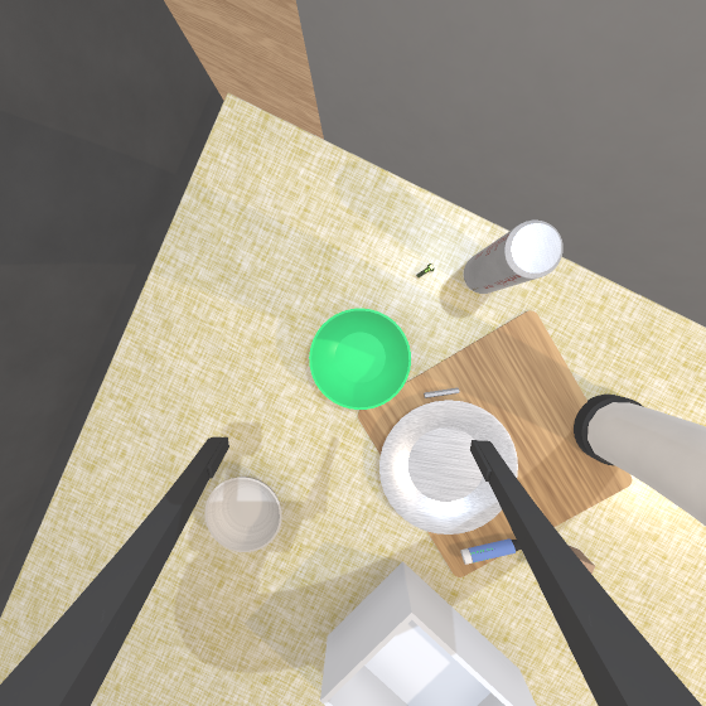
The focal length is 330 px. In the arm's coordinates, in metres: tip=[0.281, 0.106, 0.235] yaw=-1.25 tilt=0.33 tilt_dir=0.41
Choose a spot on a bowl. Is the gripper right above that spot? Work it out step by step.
Bowl: pixel (359, 358)
Going straight down, the gripper lands at: (358, 369)
Gap right in the picture ≈ 0.003 m
Gap up in the picture ≈ 0.014 m
Picture right, in the arm's axes = (cos(yaw), sin(yaw)) = (cos(-1.25), sin(-1.25)) = (0.315, -0.949)
Picture up, in the arm's axes = (-sin(yaw), cos(yaw)) = (0.949, 0.315)
Move = gap right × picture right + gap up × picture up = 0.003 × (0.315, -0.949) + 0.014 × (0.949, 0.315) = (0.014, 0.002) m
Goal = tip + move = (0.281, 0.106) + (0.014, 0.002) = (0.295, 0.108) m
Length of the move = √(0.014² + 0.002²) = 0.014 m
Lined up (within 0.02 m)? 0.014 < 0.02, so yes
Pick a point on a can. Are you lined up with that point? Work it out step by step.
Can: pixel (515, 257)
Going straight down, the gripper lands at: (358, 369)
Gap right in the picture ≈ 0.144 m
Gap up in the picture ≈ 0.119 m
Picture right, in the arm's axes = (cos(yaw), sin(yaw)) = (cos(-1.25), sin(-1.25)) = (0.315, -0.949)
Picture up, in the arm's axes = (-sin(yaw), cos(yaw)) = (0.949, 0.315)
Move = gap right × picture right + gap up × picture up = 0.144 × (0.315, -0.949) + 0.119 × (0.949, 0.315) = (0.158, -0.099) m
Goal = tip + move = (0.281, 0.106) + (0.158, -0.099) = (0.439, 0.007) m
Length of the move = √(0.158² + (-0.099)²) = 0.186 m
Lined up (within 0.02 m)? 0.186 ≥ 0.02, so no
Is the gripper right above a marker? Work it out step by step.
Marker: pixel (489, 551)
Going straight down, the gripper lands at: (358, 369)
Gap right in the picture ≈ 0.178 m
Gap up in the picture ≈ -0.241 m
Picture right, in the arm's axes = (cos(yaw), sin(yaw)) = (cos(-1.25), sin(-1.25)) = (0.315, -0.949)
Picture up, in the arm's axes = (-sin(yaw), cos(yaw)) = (0.949, 0.315)
Move = gap right × picture right + gap up × picture up = 0.178 × (0.315, -0.949) + (-0.241) × (0.949, 0.315) = (-0.173, -0.245) m
Goal = tip + move = (0.281, 0.106) + (-0.173, -0.245) = (0.108, -0.139) m
Length of the move = √((-0.173)² + (-0.245)²) = 0.300 m
Lined up (within 0.02 m)? 0.300 ≥ 0.02, so no
